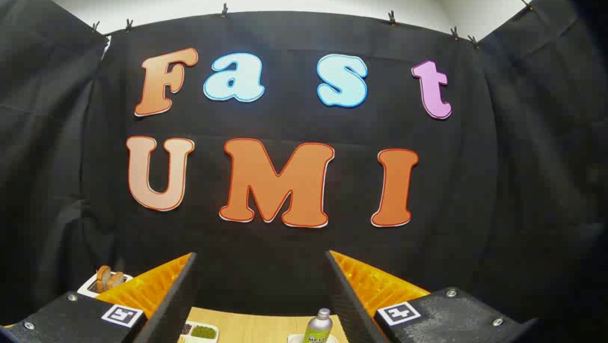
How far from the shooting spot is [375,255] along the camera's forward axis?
77.6 centimetres

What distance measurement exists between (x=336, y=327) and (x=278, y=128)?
2.533 ft

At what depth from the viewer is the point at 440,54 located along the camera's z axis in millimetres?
816

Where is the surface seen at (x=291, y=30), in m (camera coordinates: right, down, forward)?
(-0.027, -0.627, 0.808)

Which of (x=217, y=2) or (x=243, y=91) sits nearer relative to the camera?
(x=243, y=91)

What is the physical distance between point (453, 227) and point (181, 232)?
3.282 ft

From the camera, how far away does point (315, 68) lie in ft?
2.605

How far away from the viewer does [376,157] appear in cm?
78.3

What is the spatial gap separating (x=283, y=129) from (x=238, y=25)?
1.848 feet

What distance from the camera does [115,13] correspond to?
83.7 centimetres

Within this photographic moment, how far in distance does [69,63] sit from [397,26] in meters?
1.518

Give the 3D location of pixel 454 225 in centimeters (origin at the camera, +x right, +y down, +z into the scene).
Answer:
(58.2, 23.9, 78.8)

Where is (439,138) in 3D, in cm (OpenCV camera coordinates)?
(50.2, -12.4, 79.5)

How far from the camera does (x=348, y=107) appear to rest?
0.787 m

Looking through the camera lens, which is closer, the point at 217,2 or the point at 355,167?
the point at 355,167

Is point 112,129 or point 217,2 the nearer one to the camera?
point 112,129

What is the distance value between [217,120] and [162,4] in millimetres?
958

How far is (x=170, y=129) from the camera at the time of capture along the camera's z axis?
774mm

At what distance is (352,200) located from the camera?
2.546 ft

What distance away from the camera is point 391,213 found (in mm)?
780

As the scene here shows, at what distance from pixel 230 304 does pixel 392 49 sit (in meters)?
1.266
